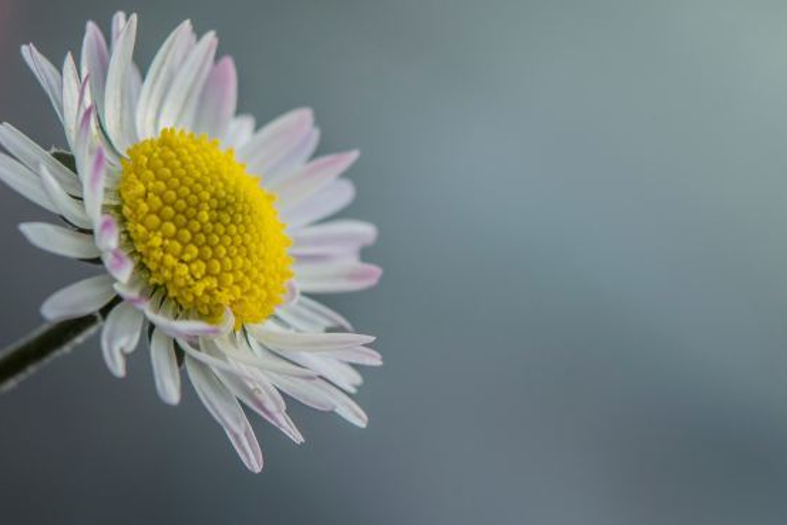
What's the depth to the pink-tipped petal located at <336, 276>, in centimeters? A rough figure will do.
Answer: 8
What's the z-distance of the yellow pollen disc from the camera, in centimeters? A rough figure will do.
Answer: 7
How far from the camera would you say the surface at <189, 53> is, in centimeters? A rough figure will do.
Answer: 7
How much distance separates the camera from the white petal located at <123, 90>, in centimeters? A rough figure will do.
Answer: 7
